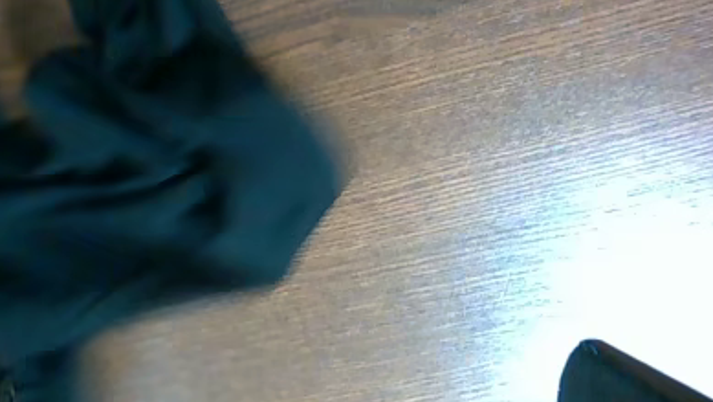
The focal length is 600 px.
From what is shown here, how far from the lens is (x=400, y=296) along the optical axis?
292 mm

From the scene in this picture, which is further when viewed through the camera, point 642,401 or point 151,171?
point 151,171

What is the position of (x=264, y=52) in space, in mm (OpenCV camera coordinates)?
(-42, -68, 267)

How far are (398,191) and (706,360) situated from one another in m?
0.161

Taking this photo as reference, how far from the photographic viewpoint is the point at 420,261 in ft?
0.947

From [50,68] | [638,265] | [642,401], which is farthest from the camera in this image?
[638,265]

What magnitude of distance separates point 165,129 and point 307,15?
83 millimetres

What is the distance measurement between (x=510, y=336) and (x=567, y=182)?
0.253 ft

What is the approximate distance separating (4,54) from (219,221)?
0.133 metres

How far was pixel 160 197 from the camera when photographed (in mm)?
276

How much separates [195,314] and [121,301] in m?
0.038

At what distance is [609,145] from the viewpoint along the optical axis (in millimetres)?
278

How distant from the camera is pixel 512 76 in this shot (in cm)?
27.1

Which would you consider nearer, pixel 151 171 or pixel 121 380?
pixel 151 171

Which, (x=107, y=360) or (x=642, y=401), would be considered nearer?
(x=642, y=401)

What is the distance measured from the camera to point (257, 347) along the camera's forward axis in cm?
29.7

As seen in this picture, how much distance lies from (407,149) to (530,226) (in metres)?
0.066

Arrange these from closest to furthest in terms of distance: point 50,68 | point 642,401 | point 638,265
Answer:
point 642,401
point 50,68
point 638,265

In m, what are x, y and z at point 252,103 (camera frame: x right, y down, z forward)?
(-0.049, -0.045, 0.270)

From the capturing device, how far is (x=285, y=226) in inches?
11.17

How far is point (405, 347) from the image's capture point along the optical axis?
11.73 inches

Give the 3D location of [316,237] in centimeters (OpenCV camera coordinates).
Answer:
(-2.0, 1.7, 28.6)

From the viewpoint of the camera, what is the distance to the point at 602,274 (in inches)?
11.45
